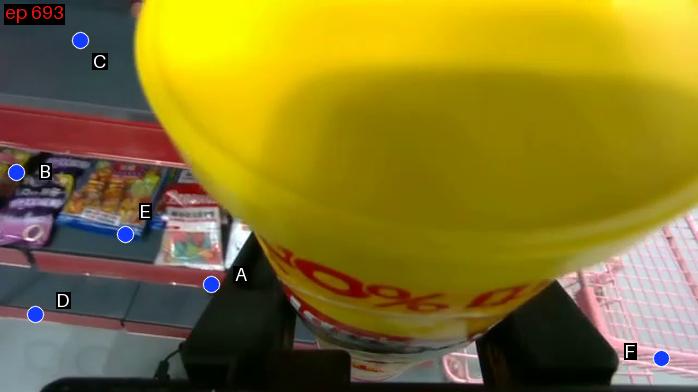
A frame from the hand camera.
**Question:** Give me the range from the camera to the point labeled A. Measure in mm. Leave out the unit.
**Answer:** 686

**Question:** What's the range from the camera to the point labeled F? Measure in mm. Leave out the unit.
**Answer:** 464

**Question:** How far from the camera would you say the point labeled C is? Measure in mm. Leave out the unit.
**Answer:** 359

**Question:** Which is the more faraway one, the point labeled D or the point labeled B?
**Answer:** point labeled D

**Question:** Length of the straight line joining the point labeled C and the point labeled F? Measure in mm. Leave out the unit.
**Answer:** 769

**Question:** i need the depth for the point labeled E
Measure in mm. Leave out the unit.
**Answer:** 667

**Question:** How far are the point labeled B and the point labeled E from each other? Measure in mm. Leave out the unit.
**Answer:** 277

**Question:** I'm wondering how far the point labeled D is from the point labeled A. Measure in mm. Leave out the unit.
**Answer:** 681

